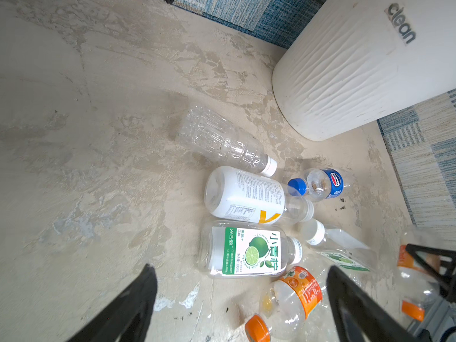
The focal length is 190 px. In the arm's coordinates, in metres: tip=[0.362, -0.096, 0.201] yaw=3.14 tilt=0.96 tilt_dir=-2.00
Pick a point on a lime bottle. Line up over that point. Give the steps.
Lime bottle: at (242, 248)
Where the gripper would land: (170, 257)
Gap right in the picture ≈ 0.082 m
Gap up in the picture ≈ 0.010 m
Picture right, in the arm's axes = (cos(yaw), sin(yaw)) = (cos(3.14), sin(3.14)) = (-1.000, 0.002)
Picture up, in the arm's axes = (-sin(yaw), cos(yaw)) = (-0.002, -1.000)
Move = gap right · picture right + gap up · picture up = 0.082 · (-1.000, 0.002) + 0.010 · (-0.002, -1.000) = (-0.082, -0.010) m
Goal = tip + move = (0.362, -0.096) + (-0.082, -0.010) = (0.280, -0.106) m
Length of the move = √((-0.082)² + (-0.010)²) = 0.083 m
Lined up before moving (within 0.02 m)? 0.083 ≥ 0.02, so no
